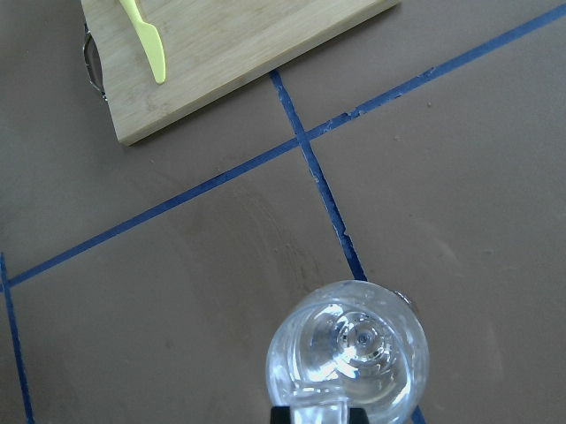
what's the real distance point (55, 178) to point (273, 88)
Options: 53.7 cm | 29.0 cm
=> 29.0 cm
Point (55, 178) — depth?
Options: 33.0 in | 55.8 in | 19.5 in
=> 19.5 in
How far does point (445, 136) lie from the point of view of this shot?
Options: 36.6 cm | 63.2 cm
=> 36.6 cm
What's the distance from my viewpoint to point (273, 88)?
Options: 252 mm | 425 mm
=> 425 mm
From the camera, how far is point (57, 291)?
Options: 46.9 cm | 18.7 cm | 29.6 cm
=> 46.9 cm
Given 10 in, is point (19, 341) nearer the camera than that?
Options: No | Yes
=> No
